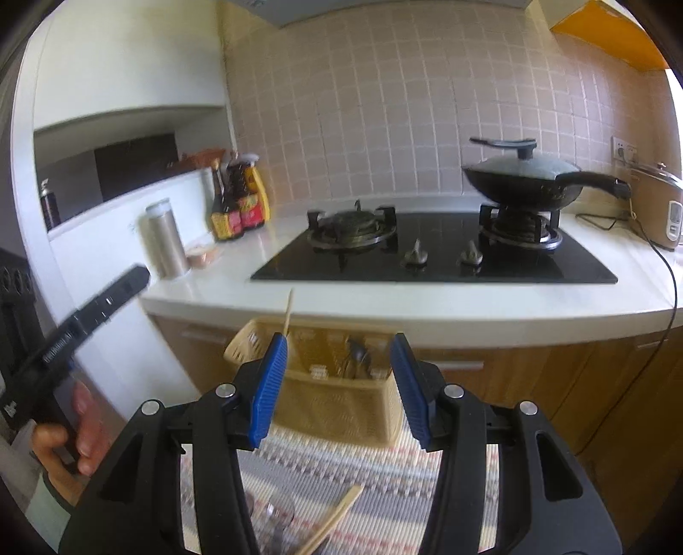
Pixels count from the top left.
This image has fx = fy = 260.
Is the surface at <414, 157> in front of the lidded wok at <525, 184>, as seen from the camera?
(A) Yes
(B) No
(B)
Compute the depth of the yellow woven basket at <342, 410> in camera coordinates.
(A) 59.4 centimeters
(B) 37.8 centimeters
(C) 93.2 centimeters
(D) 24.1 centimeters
(D)
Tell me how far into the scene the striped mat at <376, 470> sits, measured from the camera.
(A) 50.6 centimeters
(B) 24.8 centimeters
(B)
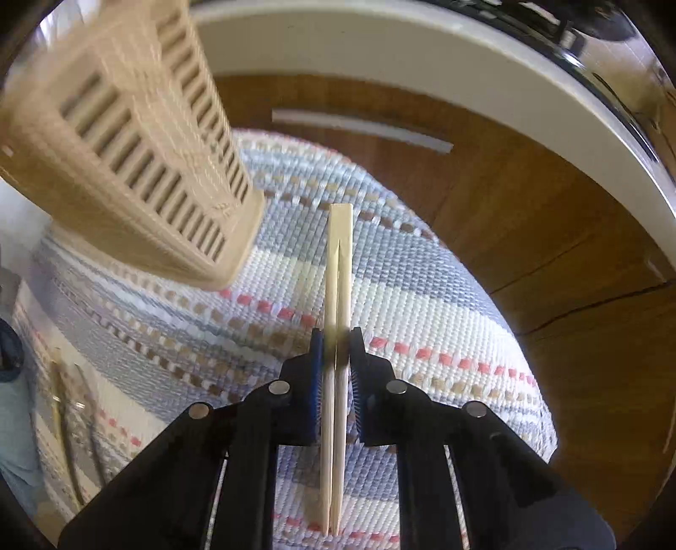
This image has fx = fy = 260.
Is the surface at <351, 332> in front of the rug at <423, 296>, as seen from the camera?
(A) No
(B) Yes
(B)
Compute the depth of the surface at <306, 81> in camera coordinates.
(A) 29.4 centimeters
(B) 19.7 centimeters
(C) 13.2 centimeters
(C)
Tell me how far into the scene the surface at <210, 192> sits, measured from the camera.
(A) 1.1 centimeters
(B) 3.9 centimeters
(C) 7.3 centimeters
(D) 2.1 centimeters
(C)
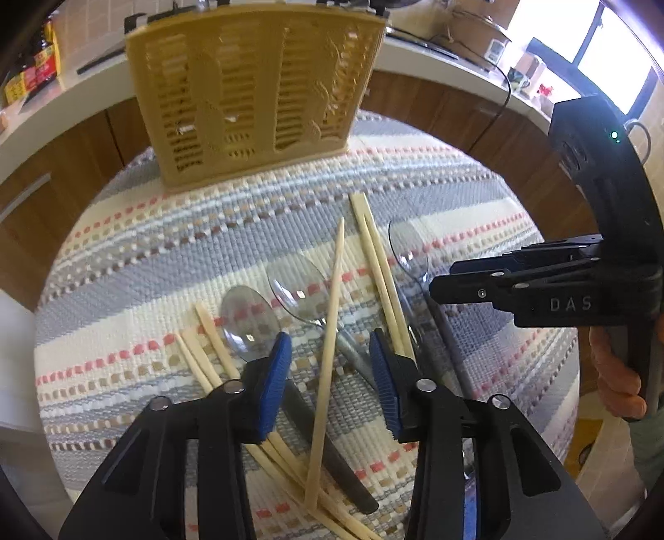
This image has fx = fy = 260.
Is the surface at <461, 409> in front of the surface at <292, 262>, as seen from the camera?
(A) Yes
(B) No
(A)
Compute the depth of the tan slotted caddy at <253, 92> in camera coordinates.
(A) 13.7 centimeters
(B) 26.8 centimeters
(A)
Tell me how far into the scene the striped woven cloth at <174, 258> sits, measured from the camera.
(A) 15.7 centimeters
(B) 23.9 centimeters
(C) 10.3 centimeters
(A)
